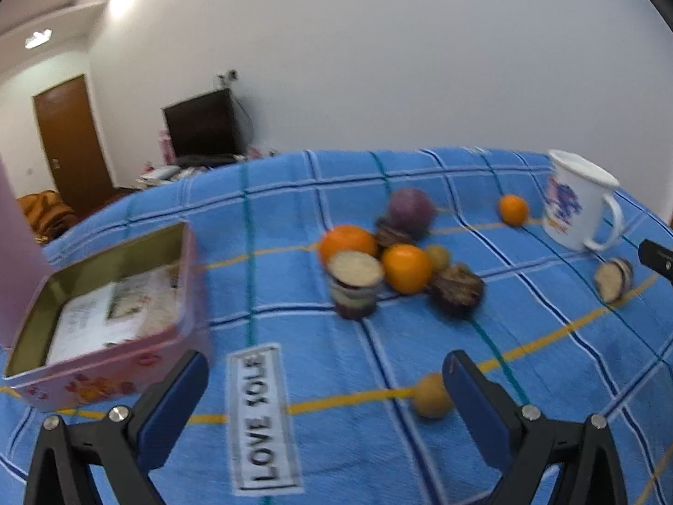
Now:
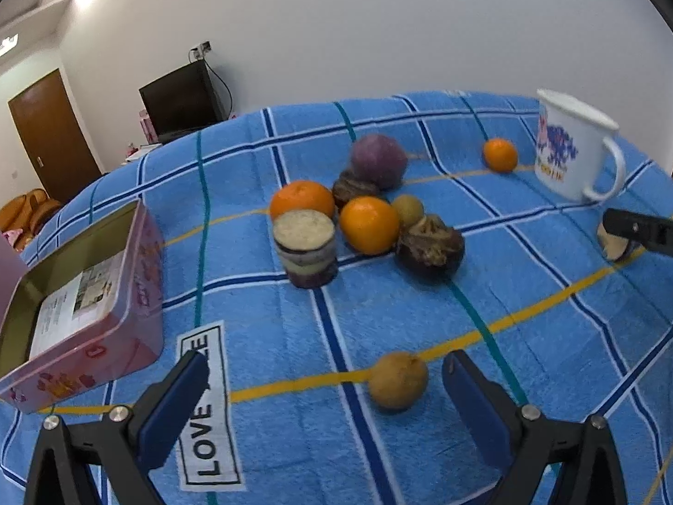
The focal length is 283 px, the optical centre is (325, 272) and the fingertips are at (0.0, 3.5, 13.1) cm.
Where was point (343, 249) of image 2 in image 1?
[382, 287]
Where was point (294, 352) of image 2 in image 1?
[346, 371]
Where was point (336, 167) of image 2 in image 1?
[372, 213]
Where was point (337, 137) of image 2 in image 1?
[374, 186]
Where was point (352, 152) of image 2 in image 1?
[391, 203]
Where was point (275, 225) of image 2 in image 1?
[330, 263]
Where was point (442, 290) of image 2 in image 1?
[465, 325]
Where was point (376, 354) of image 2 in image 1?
[416, 376]
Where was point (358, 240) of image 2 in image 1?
[399, 282]
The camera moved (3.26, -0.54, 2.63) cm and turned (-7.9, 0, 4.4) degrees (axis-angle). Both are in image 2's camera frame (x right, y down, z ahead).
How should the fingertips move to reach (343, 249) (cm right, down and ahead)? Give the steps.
Same point in image 1: (382, 287)
Lens distortion: small
Corrected for the turn = (382, 287) rotated by (7.9, 0, -4.4) degrees = (382, 244)
Disparity in x = 382 - 343 = 39 px
Pixels from centre = 382 - 325 = 57 px
Depth = (focal length × move right - pixels from centre × move ahead) / disparity = (283 × 3.26 - 57 × 2.63) / 39 = (922.58 - 149.91) / 39 = 772.67 / 39 = 19.8 cm
Right of the camera = (x - centre x) × depth / focal length = (343 - 325) × 19.8 / 283 = 1.3 cm
Down from the camera = (y - centre y) × depth / focal length = (249 - 272) × 19.8 / 283 = -1.6 cm
Offset = (right, down, depth) - fingertips = (1.3, -1.6, 19.8) - (0.0, 3.5, 13.1) = (1.3, -5.1, 6.7) cm
Is that point where the fingertips would close? no
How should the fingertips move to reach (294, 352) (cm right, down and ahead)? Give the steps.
Same point in image 1: (346, 371)
Lens distortion: small
Corrected for the turn = (346, 371) rotated by (7.9, 0, -4.4) degrees = (351, 327)
Disparity in x = 351 - 294 = 57 px
Pixels from centre = 351 - 325 = 26 px
Depth = (focal length × move right - pixels from centre × move ahead) / disparity = (283 × 3.26 - 26 × 2.63) / 57 = (922.58 - 68.38) / 57 = 854.2 / 57 = 15.0 cm
Right of the camera = (x - centre x) × depth / focal length = (294 - 325) × 15.0 / 283 = -1.6 cm
Down from the camera = (y - centre y) × depth / focal length = (352 - 272) × 15.0 / 283 = 4.2 cm
Offset = (right, down, depth) - fingertips = (-1.6, 4.2, 15.0) - (0.0, 3.5, 13.1) = (-1.6, 0.7, 1.9) cm
Is that point where the fingertips would close? no
